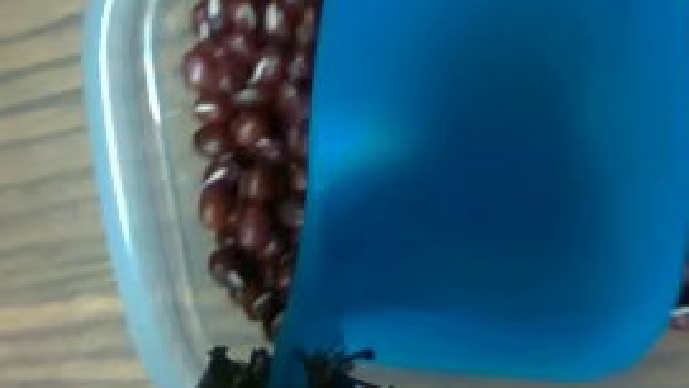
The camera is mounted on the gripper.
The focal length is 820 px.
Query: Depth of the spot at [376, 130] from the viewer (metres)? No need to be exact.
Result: about 0.12 m
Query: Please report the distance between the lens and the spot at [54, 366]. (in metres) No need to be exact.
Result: about 0.21 m
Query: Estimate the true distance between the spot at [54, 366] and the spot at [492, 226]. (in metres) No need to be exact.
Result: about 0.14 m
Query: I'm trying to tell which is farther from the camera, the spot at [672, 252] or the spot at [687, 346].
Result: the spot at [687, 346]
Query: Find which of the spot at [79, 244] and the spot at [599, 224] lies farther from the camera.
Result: the spot at [79, 244]
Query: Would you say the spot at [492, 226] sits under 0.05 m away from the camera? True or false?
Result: false
